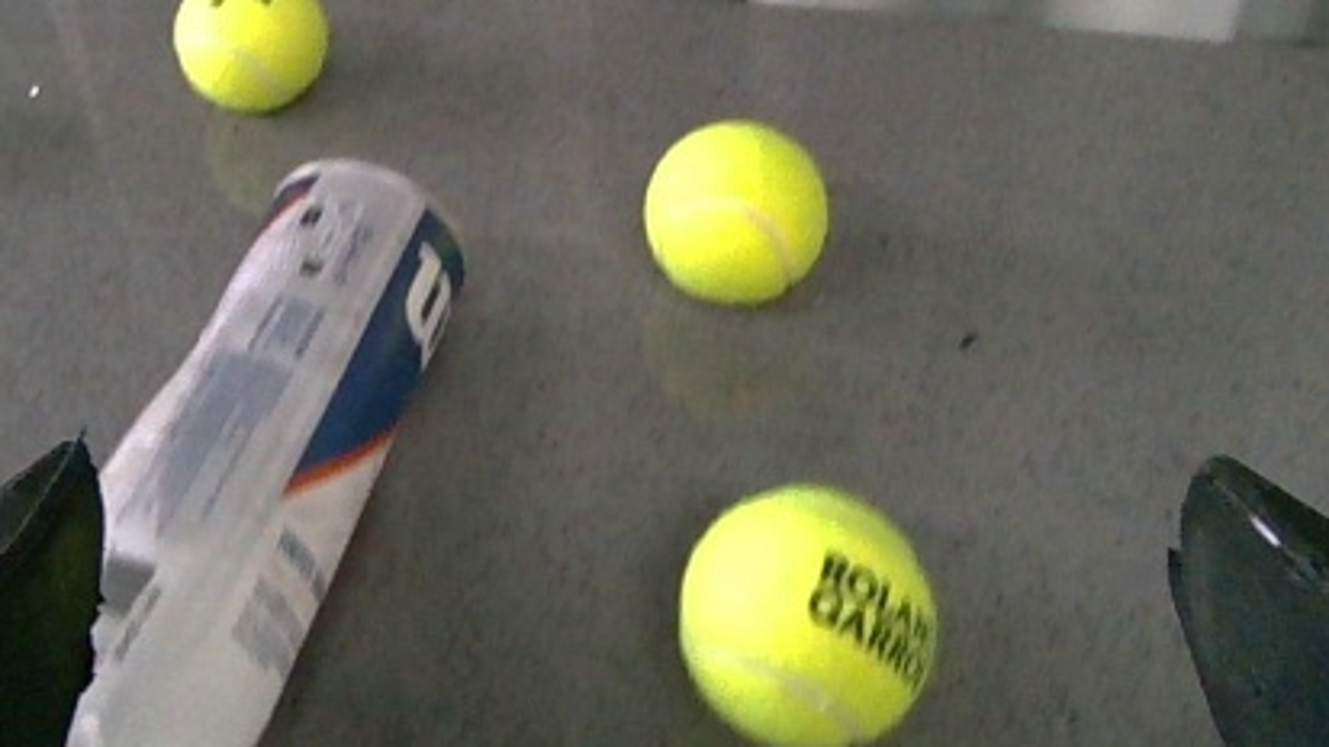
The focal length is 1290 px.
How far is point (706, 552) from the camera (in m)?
0.332
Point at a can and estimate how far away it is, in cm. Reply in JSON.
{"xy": [255, 474], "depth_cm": 35.5}
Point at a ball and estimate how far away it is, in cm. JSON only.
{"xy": [806, 619], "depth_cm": 30.7}
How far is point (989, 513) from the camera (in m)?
0.409
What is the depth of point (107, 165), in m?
0.580
